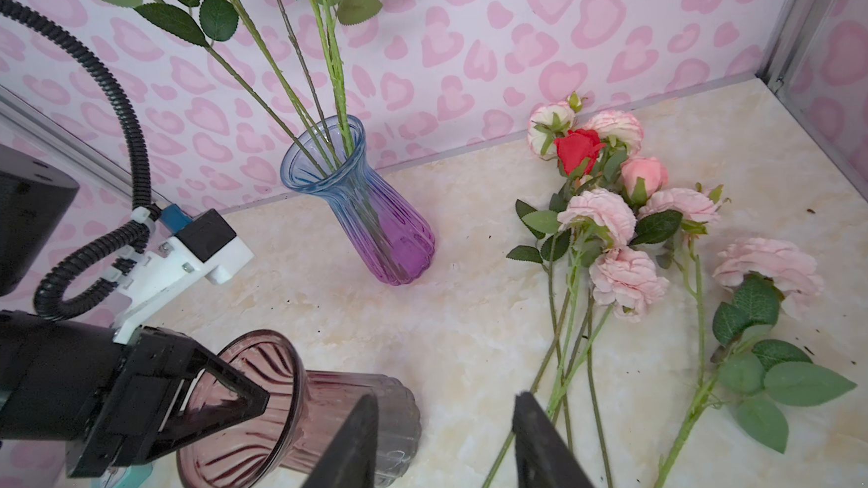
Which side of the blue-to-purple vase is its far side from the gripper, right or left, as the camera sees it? left
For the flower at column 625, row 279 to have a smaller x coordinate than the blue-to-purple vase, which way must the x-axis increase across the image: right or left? left
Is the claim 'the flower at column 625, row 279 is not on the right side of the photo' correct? no
